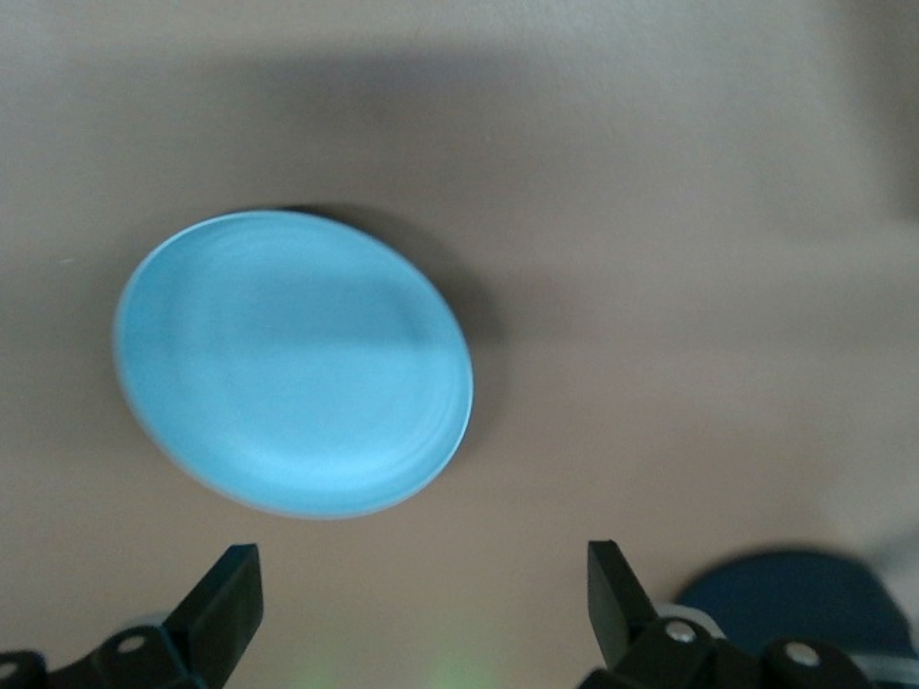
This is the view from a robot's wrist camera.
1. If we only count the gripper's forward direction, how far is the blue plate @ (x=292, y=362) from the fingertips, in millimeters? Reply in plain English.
The gripper's remaining advance to be level with the blue plate @ (x=292, y=362) is 179 millimeters.
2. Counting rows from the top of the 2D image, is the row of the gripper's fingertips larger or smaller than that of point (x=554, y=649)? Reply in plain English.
The row number is smaller for the gripper's fingertips.
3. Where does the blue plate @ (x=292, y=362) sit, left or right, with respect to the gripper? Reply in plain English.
To line up with the blue plate @ (x=292, y=362), the gripper must shift left.
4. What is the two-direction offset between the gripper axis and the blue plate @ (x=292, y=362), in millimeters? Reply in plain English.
To line the gripper up with the blue plate @ (x=292, y=362) in its own frame, it should move 91 millimeters left and 30 millimeters up.
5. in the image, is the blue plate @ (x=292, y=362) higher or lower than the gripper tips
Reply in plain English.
In the image, the blue plate @ (x=292, y=362) appears higher than the gripper tips.
